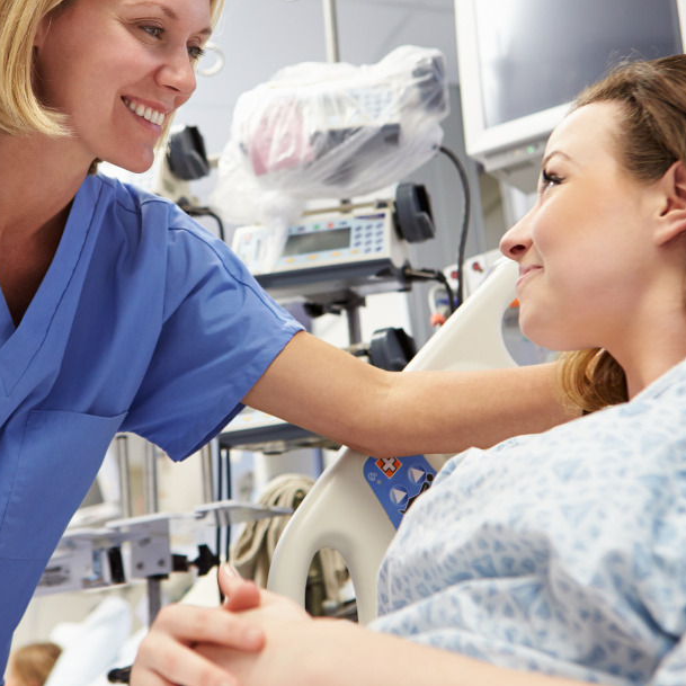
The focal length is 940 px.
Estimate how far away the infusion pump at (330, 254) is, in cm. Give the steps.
Endpoints: (249, 270), (408, 245)
Physical size ≈ 33.9 cm
Size in pixels = √((408 - 249)² + (270 - 245)²) = 161 px
Depth = focal length × physical size / size in pixels = 940 × 33.9 / 161 = 197.9 cm
